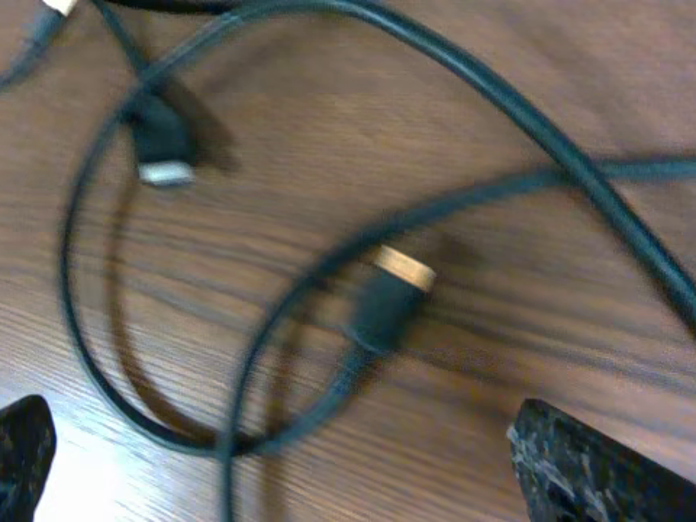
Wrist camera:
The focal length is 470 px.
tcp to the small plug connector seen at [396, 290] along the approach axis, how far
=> 3.9 cm.
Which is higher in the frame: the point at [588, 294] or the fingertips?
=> The point at [588, 294].
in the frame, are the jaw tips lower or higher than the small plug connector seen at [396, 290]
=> Lower.
